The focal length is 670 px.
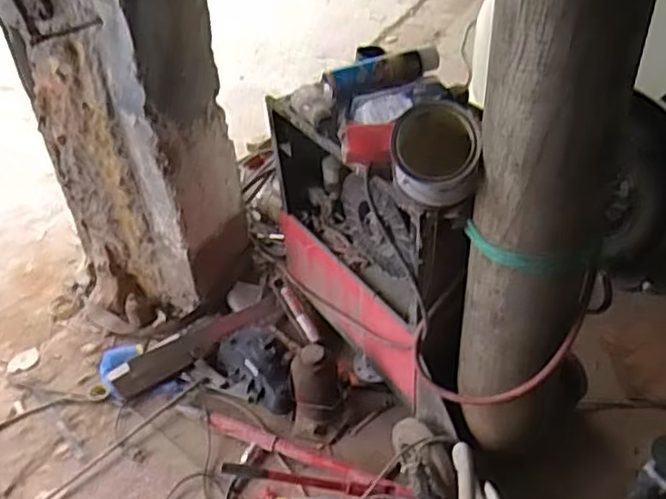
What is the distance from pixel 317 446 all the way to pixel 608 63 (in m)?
1.146

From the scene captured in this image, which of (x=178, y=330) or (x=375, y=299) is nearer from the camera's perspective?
(x=375, y=299)

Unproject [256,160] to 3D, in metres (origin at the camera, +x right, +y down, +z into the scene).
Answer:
(-0.287, -0.333, 2.509)

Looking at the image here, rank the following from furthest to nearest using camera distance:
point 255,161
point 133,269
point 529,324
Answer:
point 255,161 → point 133,269 → point 529,324

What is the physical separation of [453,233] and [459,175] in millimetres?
184

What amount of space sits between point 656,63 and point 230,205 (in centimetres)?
117.7

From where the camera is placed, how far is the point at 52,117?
5.499 feet

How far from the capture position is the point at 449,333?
4.603ft

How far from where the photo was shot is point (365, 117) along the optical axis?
1.409 metres

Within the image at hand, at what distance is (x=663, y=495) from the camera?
58.05 inches

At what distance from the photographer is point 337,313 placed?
5.855 ft

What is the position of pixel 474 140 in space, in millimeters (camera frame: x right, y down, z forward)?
(237, -184, 1113)

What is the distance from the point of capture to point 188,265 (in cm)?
184.1

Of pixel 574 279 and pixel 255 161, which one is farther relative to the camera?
pixel 255 161

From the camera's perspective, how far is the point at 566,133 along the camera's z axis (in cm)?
95.3

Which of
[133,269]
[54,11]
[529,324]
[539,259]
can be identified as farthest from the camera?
[133,269]

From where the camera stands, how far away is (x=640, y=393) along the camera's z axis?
5.736 feet

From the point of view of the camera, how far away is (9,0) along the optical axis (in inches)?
57.83

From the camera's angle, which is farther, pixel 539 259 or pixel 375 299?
pixel 375 299

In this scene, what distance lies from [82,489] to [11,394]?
0.386m

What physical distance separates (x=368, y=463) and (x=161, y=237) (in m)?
0.803

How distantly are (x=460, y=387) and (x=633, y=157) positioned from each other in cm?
84.6

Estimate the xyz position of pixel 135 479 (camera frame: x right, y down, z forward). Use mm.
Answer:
(-481, 561, 1641)
